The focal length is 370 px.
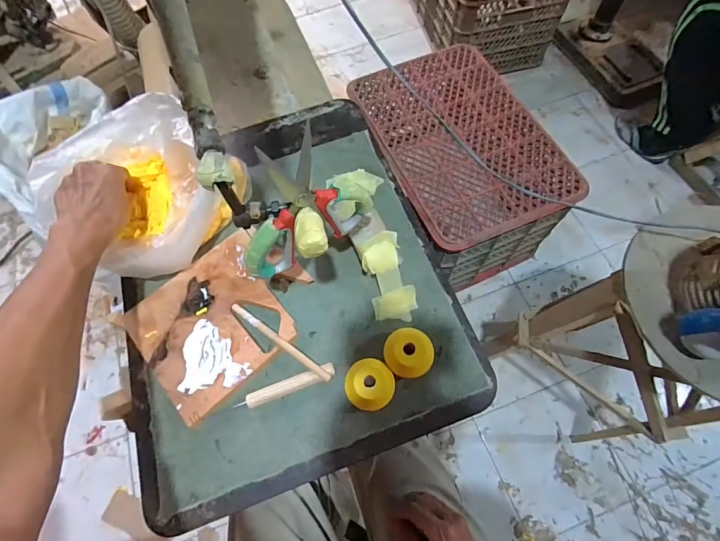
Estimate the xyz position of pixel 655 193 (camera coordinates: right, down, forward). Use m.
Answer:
(1.035, -0.269, 1.285)

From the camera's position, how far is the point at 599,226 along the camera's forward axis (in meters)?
1.127

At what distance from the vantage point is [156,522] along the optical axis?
0.341m

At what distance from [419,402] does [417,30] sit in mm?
1693

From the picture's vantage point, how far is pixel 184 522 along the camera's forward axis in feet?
1.118

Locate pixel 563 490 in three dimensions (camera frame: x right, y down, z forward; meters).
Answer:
(0.493, 0.531, 0.888)

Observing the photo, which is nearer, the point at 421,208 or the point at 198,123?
the point at 198,123

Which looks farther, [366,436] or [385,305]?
[385,305]

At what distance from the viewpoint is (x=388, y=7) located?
171.8 cm

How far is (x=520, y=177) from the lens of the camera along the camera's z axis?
892mm

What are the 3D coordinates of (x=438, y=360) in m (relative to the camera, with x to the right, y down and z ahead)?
(0.081, 0.093, 0.380)

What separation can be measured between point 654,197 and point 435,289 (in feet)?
4.308

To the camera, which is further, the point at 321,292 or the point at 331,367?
the point at 321,292

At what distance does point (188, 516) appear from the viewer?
0.343m

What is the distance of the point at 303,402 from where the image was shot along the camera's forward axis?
376mm

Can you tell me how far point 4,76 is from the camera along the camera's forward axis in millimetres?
961

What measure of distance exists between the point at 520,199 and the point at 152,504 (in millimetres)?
853

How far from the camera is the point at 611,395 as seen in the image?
0.979 metres

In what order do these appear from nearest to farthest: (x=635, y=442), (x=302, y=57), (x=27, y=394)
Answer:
(x=27, y=394) < (x=302, y=57) < (x=635, y=442)

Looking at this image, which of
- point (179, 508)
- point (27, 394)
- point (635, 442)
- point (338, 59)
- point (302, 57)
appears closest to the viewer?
point (27, 394)

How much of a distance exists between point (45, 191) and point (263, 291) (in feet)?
0.891

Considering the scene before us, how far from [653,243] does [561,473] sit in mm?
693

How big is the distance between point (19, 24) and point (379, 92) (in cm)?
94.4
